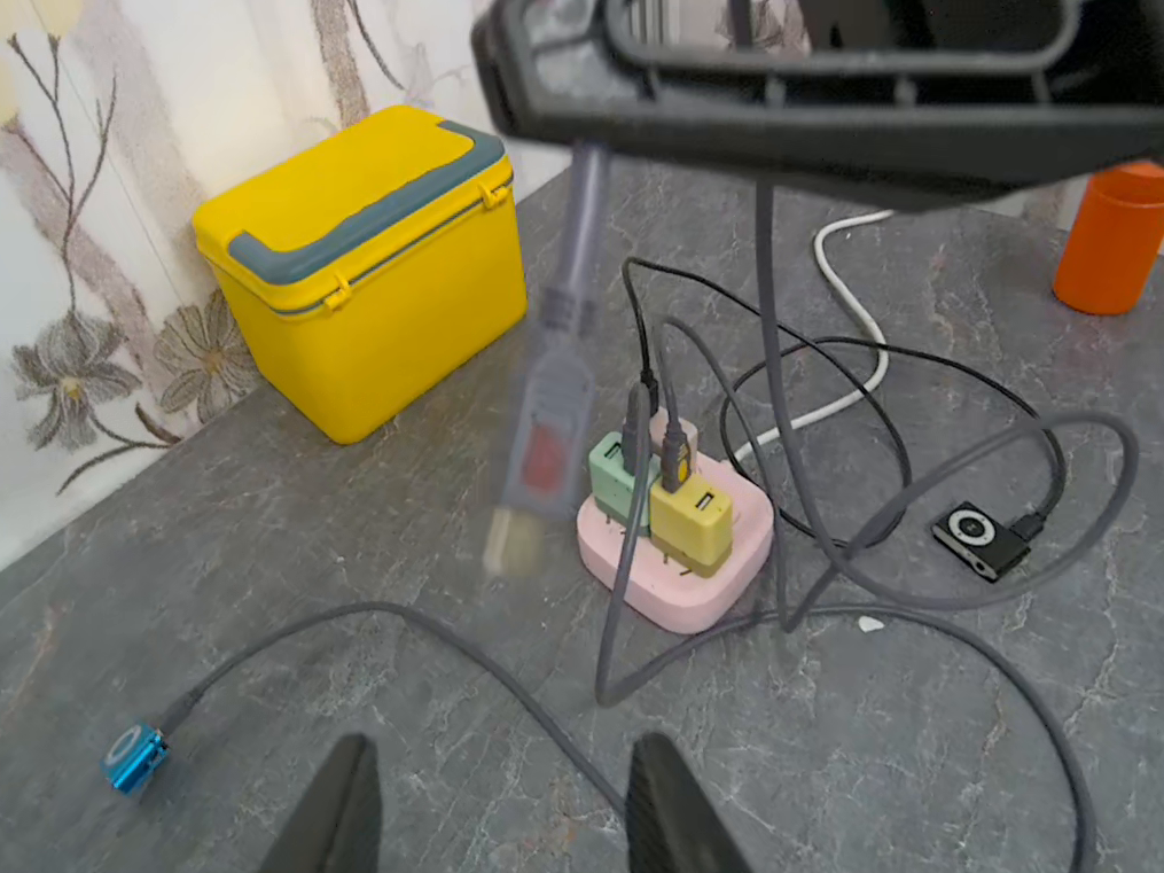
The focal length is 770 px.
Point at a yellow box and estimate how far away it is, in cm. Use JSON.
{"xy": [360, 248], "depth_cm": 52.2}
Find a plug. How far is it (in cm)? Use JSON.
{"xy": [139, 755], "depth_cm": 40.4}
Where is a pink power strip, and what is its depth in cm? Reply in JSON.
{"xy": [681, 597], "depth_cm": 42.6}
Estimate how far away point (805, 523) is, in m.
0.482
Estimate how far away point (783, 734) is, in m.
0.390
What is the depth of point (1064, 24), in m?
0.094
